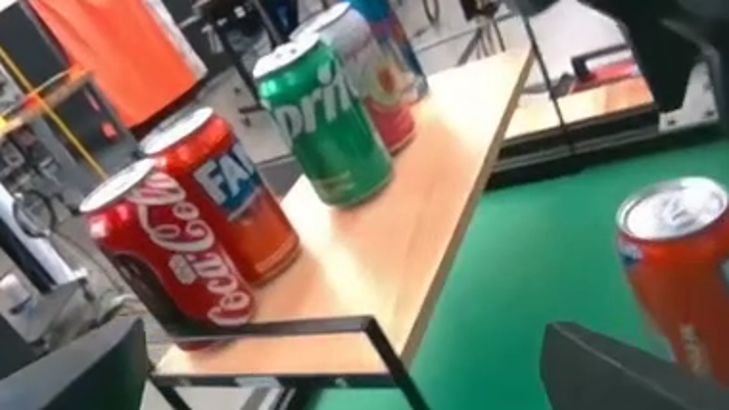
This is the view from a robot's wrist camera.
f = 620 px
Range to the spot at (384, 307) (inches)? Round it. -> about 14 in
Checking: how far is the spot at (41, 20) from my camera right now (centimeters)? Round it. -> about 481 cm
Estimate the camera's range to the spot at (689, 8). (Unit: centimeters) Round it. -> about 24 cm
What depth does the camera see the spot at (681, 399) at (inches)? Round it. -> about 3 in
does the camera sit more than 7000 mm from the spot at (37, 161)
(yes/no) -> no
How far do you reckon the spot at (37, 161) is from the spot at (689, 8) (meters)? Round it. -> about 4.24 m
